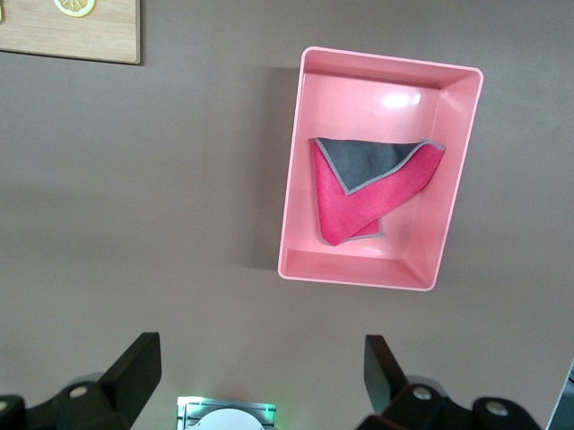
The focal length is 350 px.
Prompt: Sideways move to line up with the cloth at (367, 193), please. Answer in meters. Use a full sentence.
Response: For the fingers to line up with the cloth at (367, 193), the hand should shift 0.143 meters to the right.

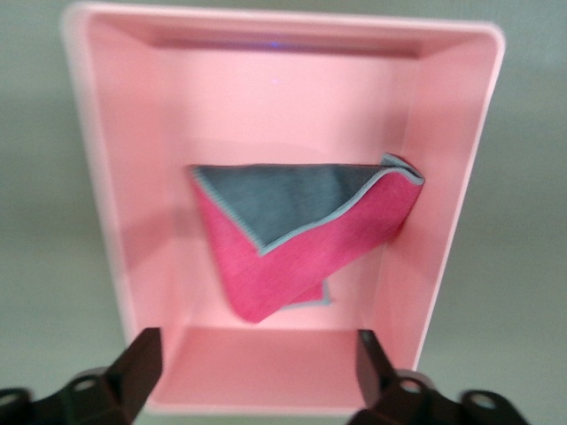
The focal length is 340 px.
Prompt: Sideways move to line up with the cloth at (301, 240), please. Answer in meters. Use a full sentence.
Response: For the fingers to line up with the cloth at (301, 240), the hand should shift 0.028 meters to the right.

